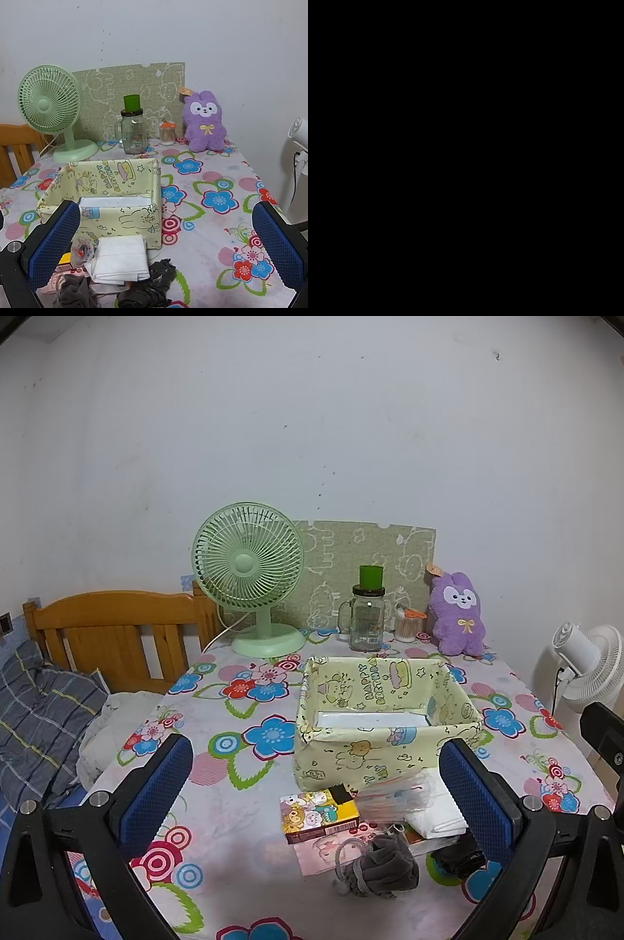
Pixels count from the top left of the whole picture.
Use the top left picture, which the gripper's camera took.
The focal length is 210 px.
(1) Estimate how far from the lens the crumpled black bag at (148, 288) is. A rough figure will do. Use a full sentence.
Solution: From where the picture was taken, the crumpled black bag at (148, 288) is about 21 cm away.
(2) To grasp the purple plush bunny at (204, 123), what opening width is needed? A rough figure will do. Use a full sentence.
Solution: To grasp the purple plush bunny at (204, 123), the gripper must open about 12 cm.
